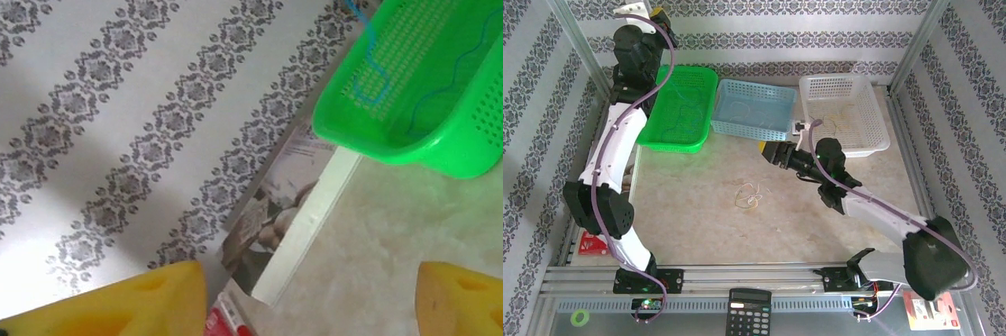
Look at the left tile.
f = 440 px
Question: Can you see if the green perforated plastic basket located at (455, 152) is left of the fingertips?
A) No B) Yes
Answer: A

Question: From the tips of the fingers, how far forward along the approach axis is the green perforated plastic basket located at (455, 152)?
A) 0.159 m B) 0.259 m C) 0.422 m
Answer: B

